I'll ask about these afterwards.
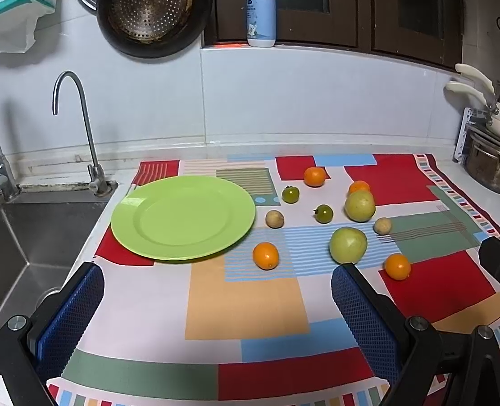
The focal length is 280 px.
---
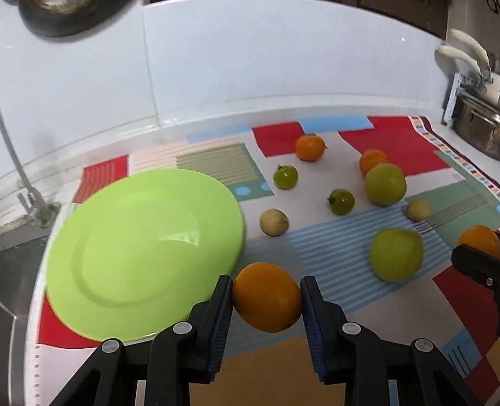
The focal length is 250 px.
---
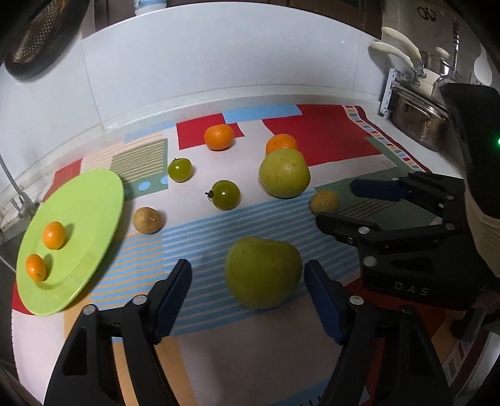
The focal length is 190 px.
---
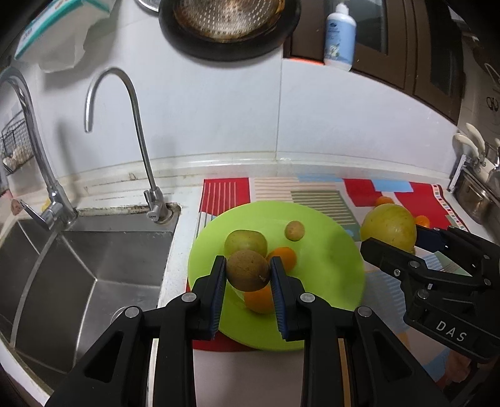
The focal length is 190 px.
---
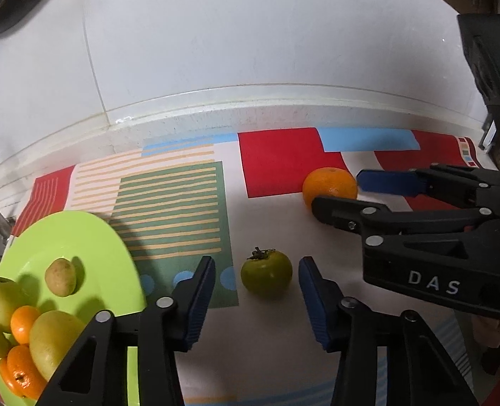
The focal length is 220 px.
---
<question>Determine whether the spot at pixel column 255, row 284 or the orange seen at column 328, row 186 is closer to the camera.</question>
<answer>The spot at pixel column 255, row 284</answer>
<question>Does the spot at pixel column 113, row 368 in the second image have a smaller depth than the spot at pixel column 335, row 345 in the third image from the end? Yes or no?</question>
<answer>Yes</answer>
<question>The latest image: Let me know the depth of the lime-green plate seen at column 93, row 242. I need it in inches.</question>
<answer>About 5.2 inches</answer>
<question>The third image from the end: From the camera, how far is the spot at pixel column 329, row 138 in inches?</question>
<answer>About 11.4 inches</answer>
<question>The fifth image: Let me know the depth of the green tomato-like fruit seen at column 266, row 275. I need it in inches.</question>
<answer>About 4.4 inches</answer>
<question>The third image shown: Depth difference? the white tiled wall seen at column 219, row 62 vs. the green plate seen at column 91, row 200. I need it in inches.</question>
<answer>About 2.9 inches</answer>
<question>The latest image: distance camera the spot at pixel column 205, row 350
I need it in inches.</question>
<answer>About 4.0 inches</answer>
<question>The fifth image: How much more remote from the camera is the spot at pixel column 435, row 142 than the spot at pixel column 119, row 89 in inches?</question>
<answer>About 2.0 inches</answer>
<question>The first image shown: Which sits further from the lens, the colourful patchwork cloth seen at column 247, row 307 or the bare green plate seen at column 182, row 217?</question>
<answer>The bare green plate</answer>
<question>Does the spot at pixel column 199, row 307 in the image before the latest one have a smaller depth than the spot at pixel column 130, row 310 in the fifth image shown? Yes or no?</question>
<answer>Yes</answer>
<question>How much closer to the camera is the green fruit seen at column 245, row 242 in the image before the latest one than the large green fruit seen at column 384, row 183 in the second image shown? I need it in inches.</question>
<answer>1.4 inches</answer>
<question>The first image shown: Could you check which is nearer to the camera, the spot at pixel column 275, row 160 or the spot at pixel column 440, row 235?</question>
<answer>The spot at pixel column 440, row 235</answer>
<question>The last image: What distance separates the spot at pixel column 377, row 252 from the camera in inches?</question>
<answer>About 2.7 inches</answer>
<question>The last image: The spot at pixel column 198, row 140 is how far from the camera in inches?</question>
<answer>About 8.6 inches</answer>
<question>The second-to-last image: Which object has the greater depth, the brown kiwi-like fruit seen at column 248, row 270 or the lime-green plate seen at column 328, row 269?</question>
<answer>The lime-green plate</answer>
